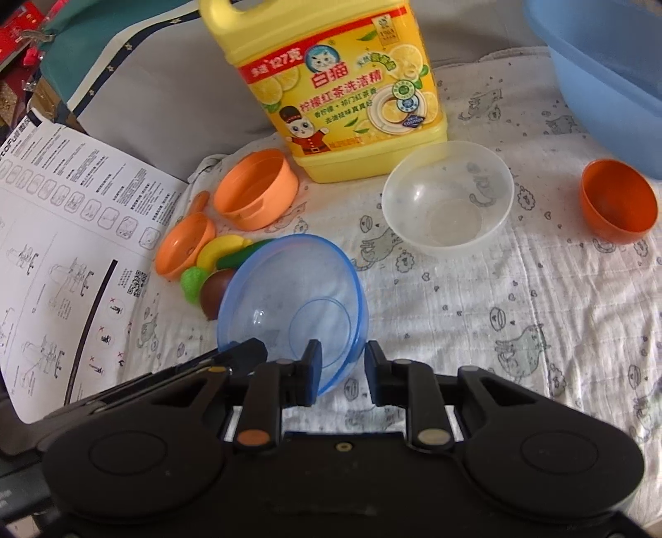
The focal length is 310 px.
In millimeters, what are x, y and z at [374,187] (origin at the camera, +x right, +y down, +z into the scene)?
(28, -77, 267)

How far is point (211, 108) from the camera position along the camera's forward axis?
38.8 cm

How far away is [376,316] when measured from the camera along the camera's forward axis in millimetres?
211

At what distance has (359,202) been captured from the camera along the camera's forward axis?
265 millimetres

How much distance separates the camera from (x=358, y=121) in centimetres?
22.5

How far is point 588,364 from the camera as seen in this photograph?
0.445 ft

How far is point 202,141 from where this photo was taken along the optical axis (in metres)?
0.446

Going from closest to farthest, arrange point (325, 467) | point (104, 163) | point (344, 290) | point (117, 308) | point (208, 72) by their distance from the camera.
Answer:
point (325, 467)
point (344, 290)
point (208, 72)
point (117, 308)
point (104, 163)

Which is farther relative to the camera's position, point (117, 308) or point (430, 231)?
point (117, 308)

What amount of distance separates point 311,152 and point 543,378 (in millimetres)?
254

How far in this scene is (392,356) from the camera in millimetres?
191

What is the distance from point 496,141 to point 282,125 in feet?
0.632

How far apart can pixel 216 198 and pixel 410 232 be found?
0.212 metres

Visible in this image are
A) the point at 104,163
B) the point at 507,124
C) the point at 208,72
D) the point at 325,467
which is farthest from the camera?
the point at 104,163

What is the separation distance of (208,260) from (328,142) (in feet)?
0.536

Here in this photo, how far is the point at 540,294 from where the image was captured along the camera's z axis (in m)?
0.169

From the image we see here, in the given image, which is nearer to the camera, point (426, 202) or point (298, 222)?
point (426, 202)

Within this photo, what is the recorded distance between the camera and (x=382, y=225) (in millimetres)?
245

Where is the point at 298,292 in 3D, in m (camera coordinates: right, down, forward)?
(-0.026, 0.011, 0.179)

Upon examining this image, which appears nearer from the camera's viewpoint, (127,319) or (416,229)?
(416,229)

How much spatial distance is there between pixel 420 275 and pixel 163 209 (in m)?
0.483

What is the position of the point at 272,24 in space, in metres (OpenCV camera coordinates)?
(-0.048, -0.171, 0.156)
